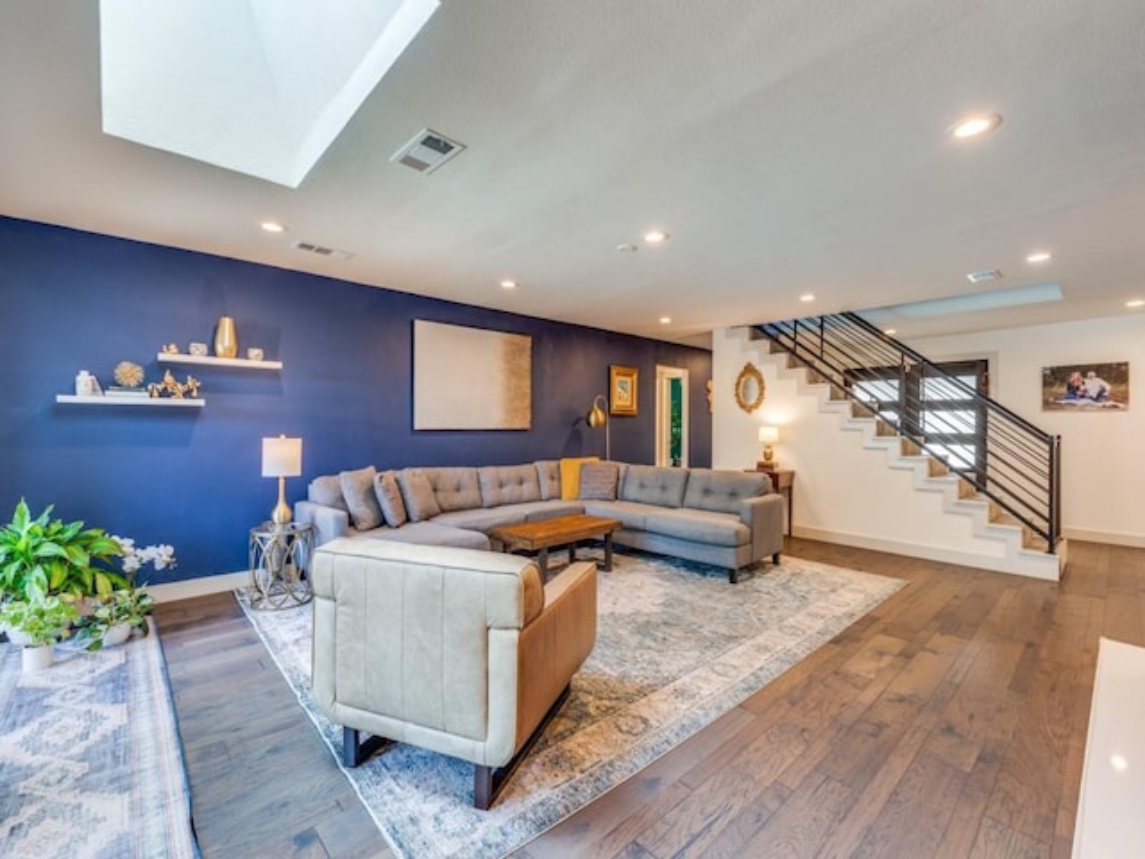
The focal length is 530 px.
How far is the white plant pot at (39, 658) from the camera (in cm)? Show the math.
Endpoints: (21, 658), (54, 658)
Actual size: about 16.6 cm
Size in the image = 54 - 21 = 33 px
Depth = focal length * actual size / size in the image = 530 * 16.6 / 33 = 266.6 cm
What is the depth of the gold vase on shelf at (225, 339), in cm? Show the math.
Endpoints: (226, 315), (225, 358)
Actual size: about 32.1 cm
Size in the image = sqrt((226 - 225)^2 + (358 - 315)^2) = 43 px
Depth = focal length * actual size / size in the image = 530 * 32.1 / 43 = 395.7 cm
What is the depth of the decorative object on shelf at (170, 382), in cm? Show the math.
Endpoints: (147, 386), (200, 389)
Actual size: about 38.1 cm
Size in the image = sqrt((200 - 147)^2 + (389 - 386)^2) = 53 px
Depth = focal length * actual size / size in the image = 530 * 38.1 / 53 = 381.0 cm
